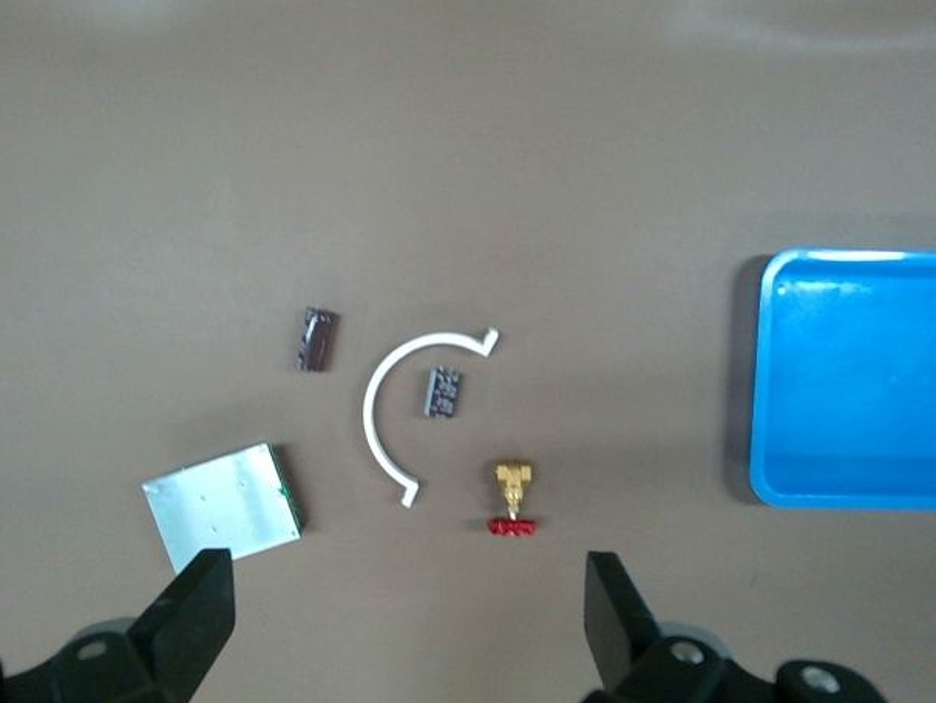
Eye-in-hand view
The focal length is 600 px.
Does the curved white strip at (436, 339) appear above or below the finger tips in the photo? Above
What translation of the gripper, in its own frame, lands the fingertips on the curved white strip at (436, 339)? 0.001 m to the left; 0.042 m up; 0.436 m forward
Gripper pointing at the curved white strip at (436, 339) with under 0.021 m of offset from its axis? No
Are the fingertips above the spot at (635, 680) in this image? Yes
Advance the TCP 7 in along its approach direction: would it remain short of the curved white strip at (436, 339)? Yes
